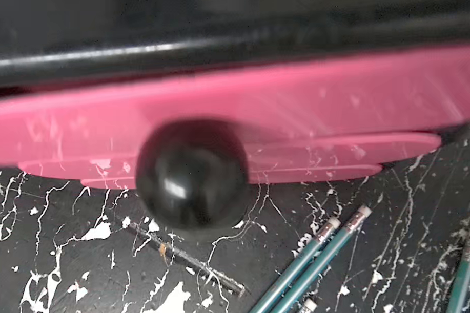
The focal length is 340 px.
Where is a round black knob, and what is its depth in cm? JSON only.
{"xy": [192, 175], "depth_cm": 8.5}
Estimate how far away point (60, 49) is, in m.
0.069
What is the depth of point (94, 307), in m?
0.248
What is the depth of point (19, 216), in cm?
26.7
